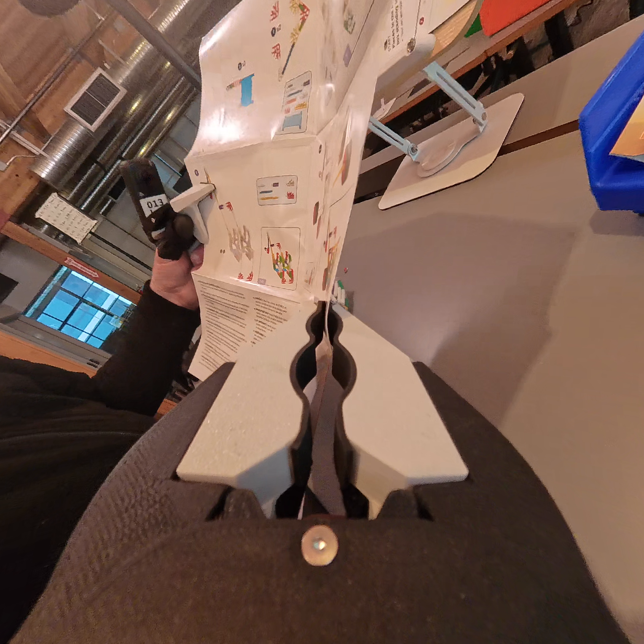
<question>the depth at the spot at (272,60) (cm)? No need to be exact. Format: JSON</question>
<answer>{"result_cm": 26}</answer>
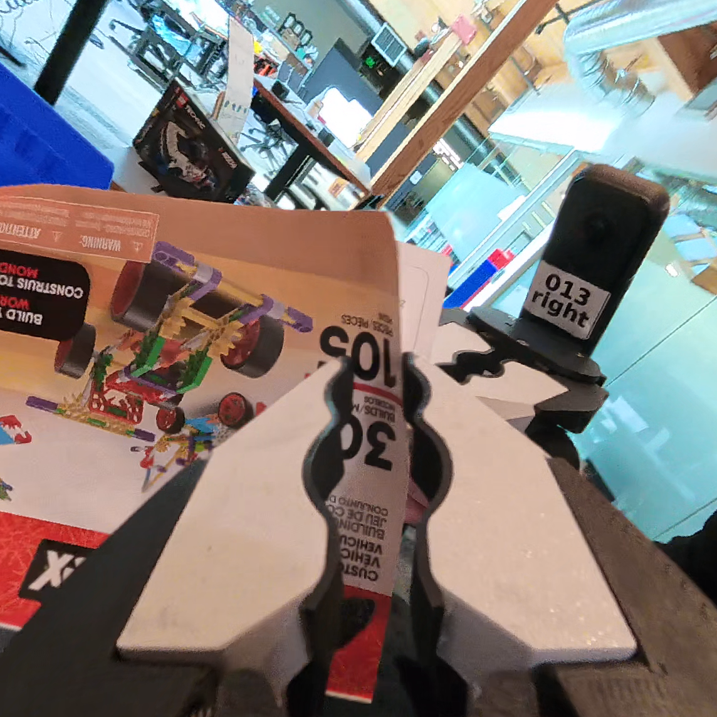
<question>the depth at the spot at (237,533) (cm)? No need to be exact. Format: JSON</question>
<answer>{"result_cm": 8}</answer>
